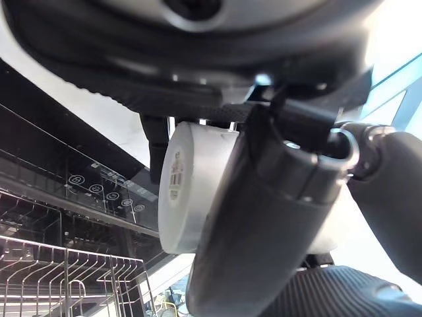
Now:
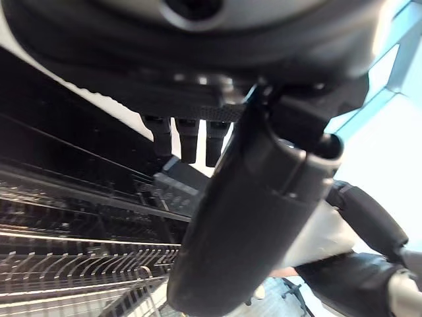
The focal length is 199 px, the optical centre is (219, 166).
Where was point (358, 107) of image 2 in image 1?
on the gripper
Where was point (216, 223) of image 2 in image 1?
on the gripper
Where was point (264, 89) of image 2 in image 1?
on the gripper
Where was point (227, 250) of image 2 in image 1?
on the gripper
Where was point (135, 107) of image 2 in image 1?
on the gripper
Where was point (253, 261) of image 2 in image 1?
on the gripper
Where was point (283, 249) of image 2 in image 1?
on the gripper
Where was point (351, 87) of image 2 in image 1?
on the gripper
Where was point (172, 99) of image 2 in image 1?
on the gripper
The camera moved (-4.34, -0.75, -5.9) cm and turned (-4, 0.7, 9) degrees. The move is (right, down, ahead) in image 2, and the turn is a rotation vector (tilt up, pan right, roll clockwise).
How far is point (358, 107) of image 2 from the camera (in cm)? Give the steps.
Same point in image 1: it moves with the camera, so can't triangulate
Depth ≈ 6.1 cm
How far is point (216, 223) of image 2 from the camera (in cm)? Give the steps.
Same point in image 1: it moves with the camera, so can't triangulate
Depth ≈ 6.4 cm
